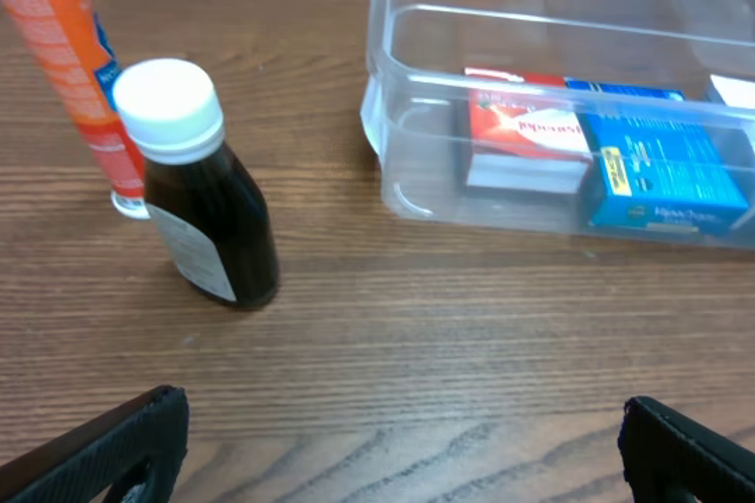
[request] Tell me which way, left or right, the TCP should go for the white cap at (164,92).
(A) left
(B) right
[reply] A
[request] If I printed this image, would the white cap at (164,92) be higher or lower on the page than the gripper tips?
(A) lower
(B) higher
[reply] B
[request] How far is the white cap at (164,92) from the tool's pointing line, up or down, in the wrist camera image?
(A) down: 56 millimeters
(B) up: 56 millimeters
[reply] B
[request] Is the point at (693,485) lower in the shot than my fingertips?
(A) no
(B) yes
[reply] B
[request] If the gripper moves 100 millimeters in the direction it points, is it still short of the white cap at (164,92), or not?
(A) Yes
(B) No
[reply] B
